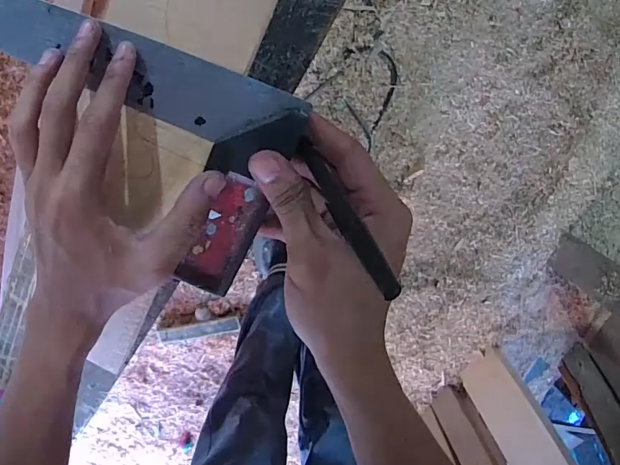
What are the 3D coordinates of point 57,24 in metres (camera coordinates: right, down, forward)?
(-0.137, -0.113, 0.196)

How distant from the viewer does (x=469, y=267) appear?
0.942 m

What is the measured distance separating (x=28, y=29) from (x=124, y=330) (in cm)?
21.1

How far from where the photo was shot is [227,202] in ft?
0.790

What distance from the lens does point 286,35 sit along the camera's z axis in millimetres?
242

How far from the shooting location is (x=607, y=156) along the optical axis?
0.826m

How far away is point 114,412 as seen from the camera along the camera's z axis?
124.6cm

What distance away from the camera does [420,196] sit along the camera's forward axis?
0.898m

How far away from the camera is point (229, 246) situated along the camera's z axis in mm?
252

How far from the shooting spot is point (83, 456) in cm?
137.9

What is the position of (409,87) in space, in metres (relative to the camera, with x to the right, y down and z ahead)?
(0.196, -0.262, 0.792)

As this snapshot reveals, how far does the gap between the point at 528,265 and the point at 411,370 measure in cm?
38.0

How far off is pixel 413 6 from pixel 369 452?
72.4 cm

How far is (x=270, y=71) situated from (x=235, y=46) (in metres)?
0.048

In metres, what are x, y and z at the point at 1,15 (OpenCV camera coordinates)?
(-0.178, -0.125, 0.192)

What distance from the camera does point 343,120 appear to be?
2.658ft
